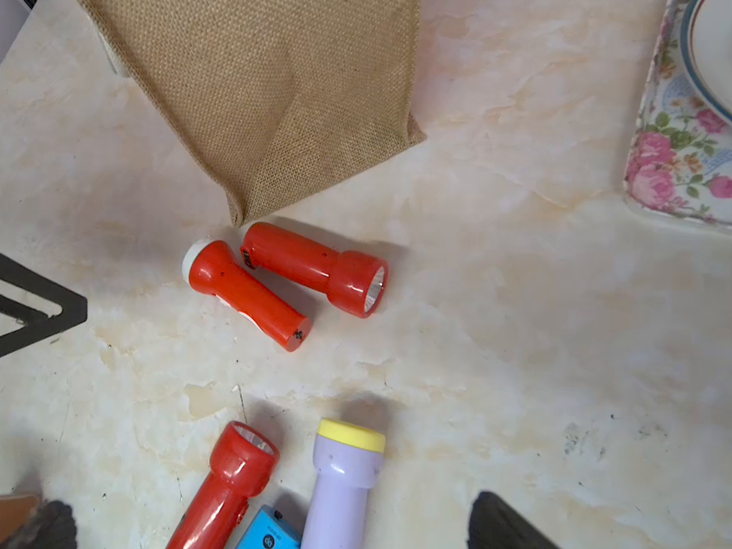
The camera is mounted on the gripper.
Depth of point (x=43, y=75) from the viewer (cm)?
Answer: 51.5
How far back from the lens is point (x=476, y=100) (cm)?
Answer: 39.7
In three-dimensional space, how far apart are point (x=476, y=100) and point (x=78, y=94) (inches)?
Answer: 19.6
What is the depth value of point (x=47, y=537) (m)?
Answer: 0.068
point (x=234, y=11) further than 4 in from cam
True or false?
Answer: True
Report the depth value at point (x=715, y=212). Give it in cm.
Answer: 33.6
